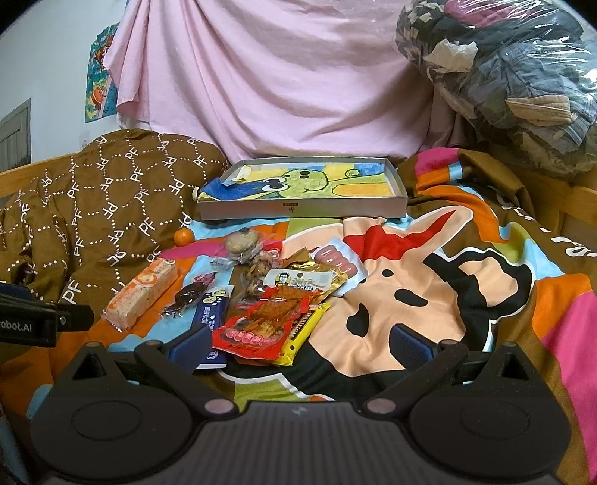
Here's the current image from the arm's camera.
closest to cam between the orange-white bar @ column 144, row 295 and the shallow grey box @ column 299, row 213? The orange-white bar.
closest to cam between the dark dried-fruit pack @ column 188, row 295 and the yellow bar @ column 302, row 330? The yellow bar.
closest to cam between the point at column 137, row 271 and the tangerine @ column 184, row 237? The point at column 137, row 271.
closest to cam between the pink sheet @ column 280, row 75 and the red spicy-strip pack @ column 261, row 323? The red spicy-strip pack.
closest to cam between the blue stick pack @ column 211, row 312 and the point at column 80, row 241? The blue stick pack @ column 211, row 312.
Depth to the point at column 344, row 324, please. Approx. 0.279m.
